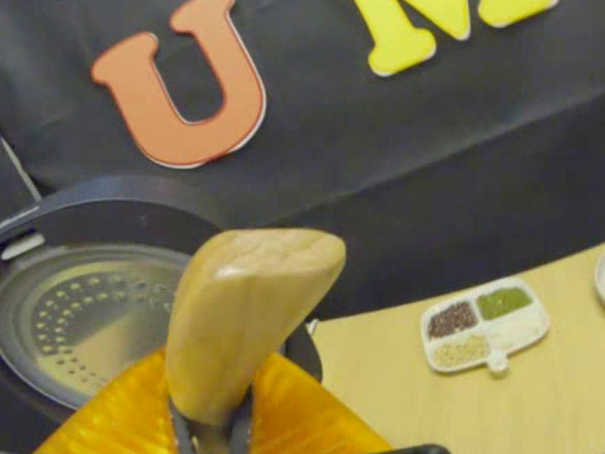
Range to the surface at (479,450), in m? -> About 0.385 m.
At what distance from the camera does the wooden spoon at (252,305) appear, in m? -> About 0.099 m.
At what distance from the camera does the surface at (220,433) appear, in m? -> About 0.103 m.
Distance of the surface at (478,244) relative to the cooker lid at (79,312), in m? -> About 0.699 m.
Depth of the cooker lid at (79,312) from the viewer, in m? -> About 0.268 m.
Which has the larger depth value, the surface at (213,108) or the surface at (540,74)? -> The surface at (213,108).
